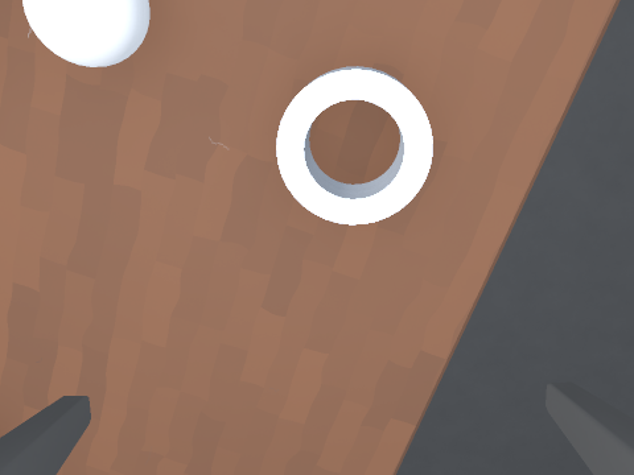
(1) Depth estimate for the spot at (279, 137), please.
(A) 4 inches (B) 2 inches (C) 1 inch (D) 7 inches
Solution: D
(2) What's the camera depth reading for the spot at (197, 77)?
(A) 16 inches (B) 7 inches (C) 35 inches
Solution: B
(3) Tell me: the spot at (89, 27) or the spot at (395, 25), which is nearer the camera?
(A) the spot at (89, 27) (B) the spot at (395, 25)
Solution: A
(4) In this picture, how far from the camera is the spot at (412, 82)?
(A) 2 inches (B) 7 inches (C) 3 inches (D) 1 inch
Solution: B
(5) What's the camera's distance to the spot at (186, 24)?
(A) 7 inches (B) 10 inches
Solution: A
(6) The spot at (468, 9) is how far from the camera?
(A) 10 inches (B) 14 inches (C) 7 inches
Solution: C
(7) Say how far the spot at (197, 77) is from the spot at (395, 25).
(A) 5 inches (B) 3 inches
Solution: B
